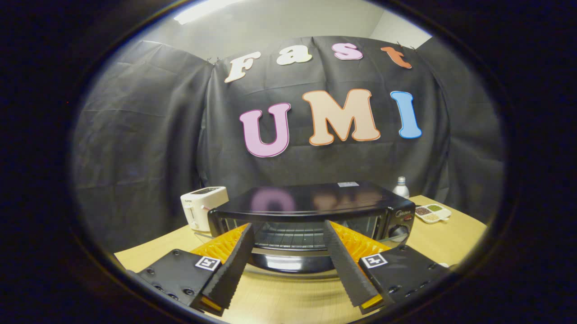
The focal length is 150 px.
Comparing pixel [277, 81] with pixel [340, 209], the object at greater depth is pixel [277, 81].
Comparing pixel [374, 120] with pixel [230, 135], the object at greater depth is pixel [230, 135].
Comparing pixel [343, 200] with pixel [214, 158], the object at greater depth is pixel [214, 158].
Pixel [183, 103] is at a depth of 70.7 centimetres.
